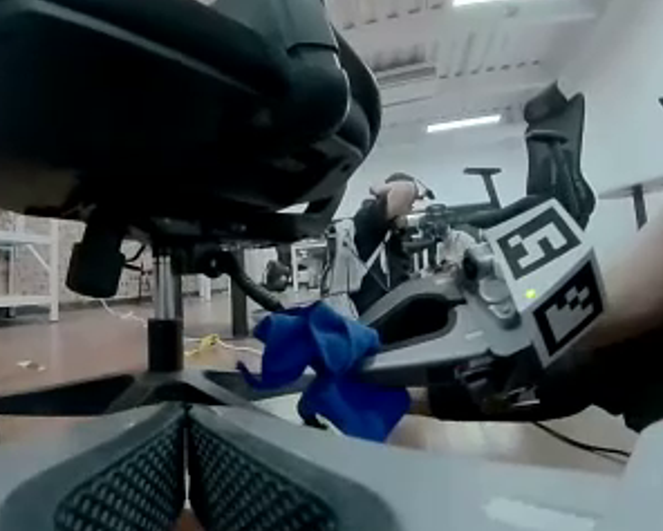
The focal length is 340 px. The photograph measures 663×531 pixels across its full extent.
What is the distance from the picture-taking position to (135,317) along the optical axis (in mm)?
2148

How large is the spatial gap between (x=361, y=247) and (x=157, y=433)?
178.4cm

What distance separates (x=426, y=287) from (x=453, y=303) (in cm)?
2.9

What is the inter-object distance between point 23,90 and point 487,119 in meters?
6.76

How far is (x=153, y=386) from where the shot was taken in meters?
0.36

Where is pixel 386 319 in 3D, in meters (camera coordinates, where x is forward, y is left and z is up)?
(0.310, -0.048, -0.046)

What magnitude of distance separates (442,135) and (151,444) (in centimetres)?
652.0

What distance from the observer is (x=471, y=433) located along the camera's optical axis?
600 millimetres

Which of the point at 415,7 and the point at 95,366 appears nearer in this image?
the point at 95,366

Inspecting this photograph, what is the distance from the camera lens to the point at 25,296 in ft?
5.26

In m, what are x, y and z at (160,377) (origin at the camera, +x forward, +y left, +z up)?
(0.383, 0.204, -0.148)

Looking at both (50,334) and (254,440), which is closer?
(254,440)

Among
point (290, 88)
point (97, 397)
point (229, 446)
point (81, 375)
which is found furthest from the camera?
point (81, 375)

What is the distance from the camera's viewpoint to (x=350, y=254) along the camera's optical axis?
5.951 ft

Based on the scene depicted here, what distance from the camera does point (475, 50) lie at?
15.485ft

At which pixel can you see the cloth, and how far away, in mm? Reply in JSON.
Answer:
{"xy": [328, 355], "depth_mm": 255}

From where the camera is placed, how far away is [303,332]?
0.882 feet

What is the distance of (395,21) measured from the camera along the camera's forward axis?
391.2cm
